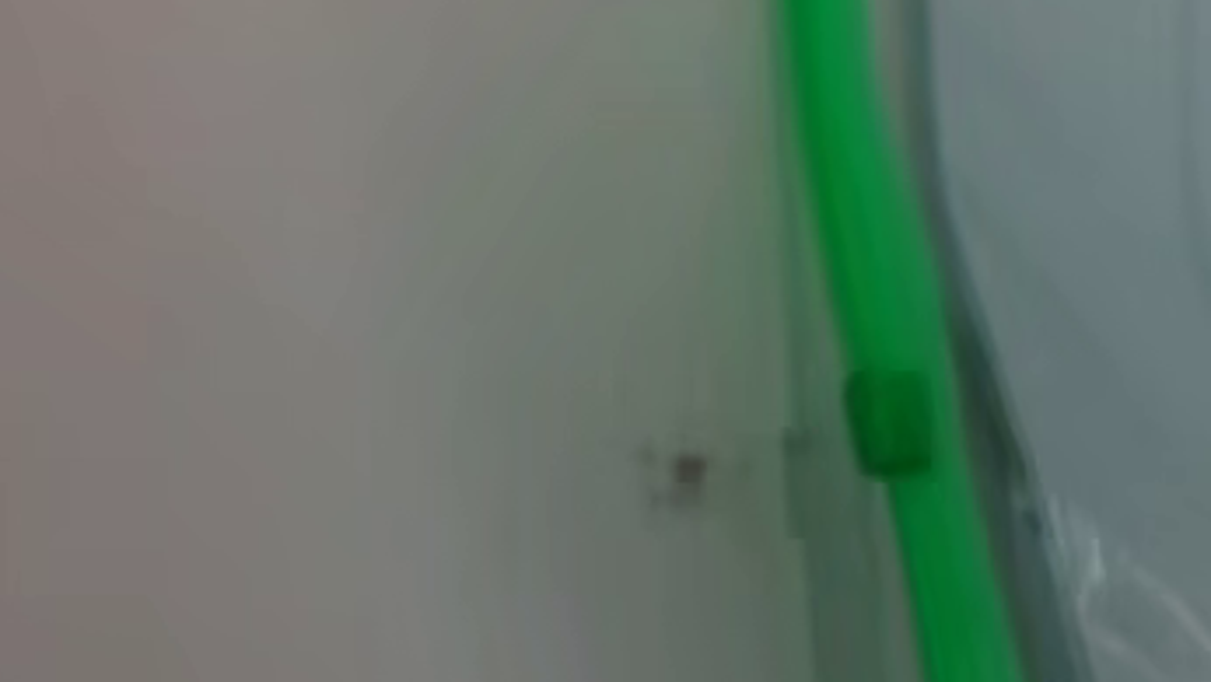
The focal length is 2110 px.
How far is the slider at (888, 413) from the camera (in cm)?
21.5
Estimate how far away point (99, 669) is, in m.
0.169
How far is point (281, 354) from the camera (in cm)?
18.4
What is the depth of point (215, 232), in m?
0.183
